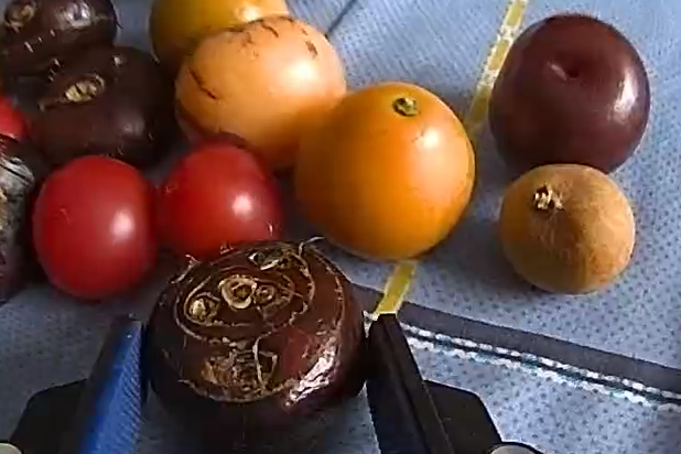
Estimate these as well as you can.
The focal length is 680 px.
If the photo were rotated 180 degrees, which side of the red tomato at x=92, y=208 would the dark brown wrinkled fruit at x=257, y=333 be on, right or left?
A: left B: right
-> A
Turning the picture a quarter turn counterclockwise, is the dark brown wrinkled fruit at x=257, y=333 then above or below the red tomato at x=92, y=208?
A: below B: above
-> B
